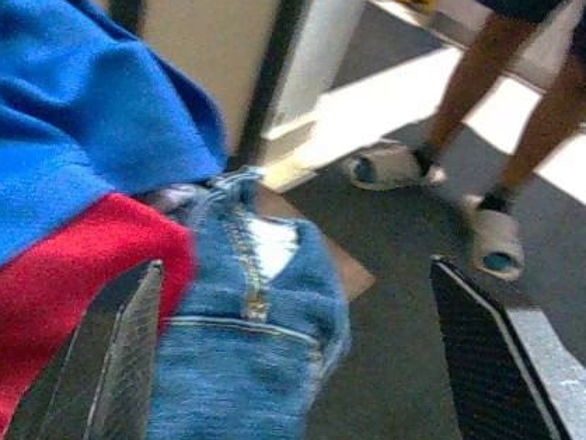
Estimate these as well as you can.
From where the picture was taken, the spot at pixel 199,261 is about 206 millimetres away.
From the spot at pixel 258,307 to the spot at pixel 75,433 it is 151 millimetres.
Measured from the camera, the spot at pixel 164,195 is 206 millimetres away.
The spot at pixel 258,307 lies at roughly 216 millimetres from the camera.
The estimated depth of the spot at pixel 321,84 from the camera is 1166 millimetres.
The distance between the lens and the spot at pixel 314,300 is 240 millimetres.
